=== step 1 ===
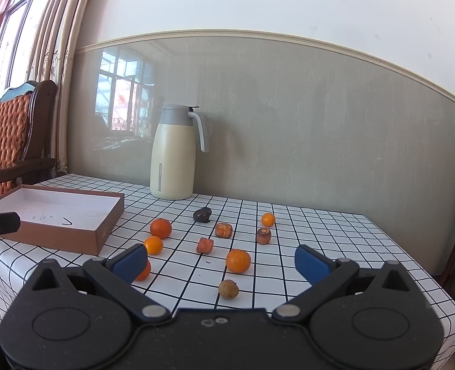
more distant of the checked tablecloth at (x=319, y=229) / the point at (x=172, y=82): point at (x=172, y=82)
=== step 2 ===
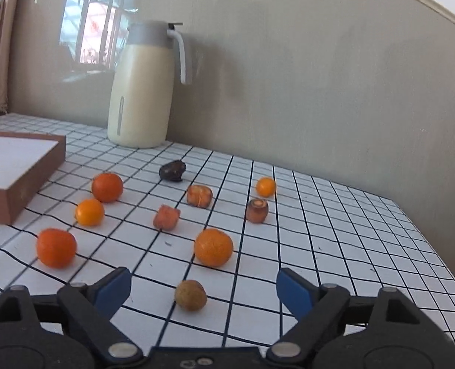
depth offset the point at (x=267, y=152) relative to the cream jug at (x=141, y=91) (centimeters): 15.2
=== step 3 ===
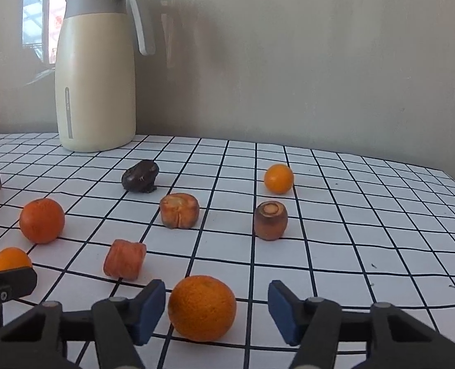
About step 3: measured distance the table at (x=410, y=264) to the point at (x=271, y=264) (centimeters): 13.4
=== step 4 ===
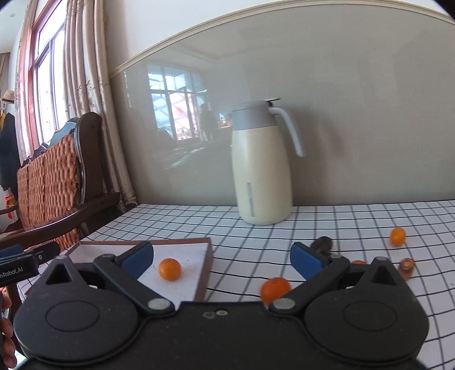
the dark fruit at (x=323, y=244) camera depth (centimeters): 31.3
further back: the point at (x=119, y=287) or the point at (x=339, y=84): point at (x=339, y=84)
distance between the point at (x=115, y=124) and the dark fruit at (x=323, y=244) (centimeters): 79.2
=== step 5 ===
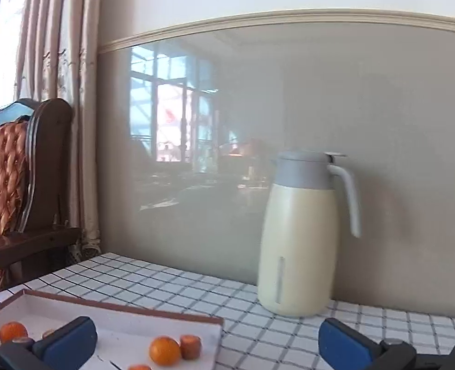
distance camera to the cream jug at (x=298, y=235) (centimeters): 52.7
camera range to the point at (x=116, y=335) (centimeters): 44.3
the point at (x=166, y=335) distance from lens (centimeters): 44.1
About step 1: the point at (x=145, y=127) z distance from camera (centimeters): 75.3
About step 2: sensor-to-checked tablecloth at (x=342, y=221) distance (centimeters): 44.1
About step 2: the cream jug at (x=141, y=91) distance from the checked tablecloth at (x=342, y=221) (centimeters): 44.0
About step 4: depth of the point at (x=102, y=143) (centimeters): 72.2
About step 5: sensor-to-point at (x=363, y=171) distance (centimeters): 61.2
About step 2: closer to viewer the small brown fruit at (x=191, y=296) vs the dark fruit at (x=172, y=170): small brown fruit
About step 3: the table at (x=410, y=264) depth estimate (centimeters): 23.7
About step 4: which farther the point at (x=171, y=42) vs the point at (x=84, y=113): point at (x=84, y=113)
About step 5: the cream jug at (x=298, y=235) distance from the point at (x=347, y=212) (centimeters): 14.4
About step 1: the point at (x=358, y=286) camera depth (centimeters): 7.6
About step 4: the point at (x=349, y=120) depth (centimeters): 43.5
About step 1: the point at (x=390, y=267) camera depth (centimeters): 7.2
